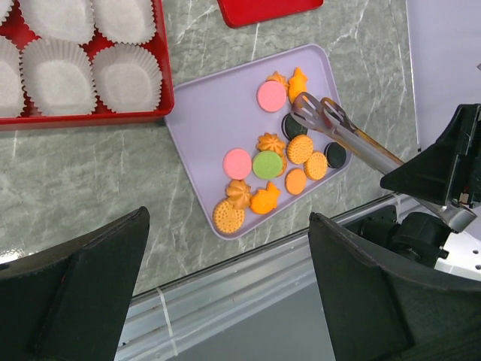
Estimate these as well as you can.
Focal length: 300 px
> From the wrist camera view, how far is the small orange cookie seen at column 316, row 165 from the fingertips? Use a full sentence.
From the end effector fingertips to the small orange cookie seen at column 316, row 165 it is 36.8 cm.
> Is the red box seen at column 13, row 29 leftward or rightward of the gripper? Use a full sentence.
From the hand's current position, the red box seen at column 13, row 29 is to the left.
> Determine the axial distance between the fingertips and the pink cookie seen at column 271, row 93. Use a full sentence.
Looking down the gripper's axis, the fingertips are behind the pink cookie seen at column 271, row 93 by 29.8 cm.
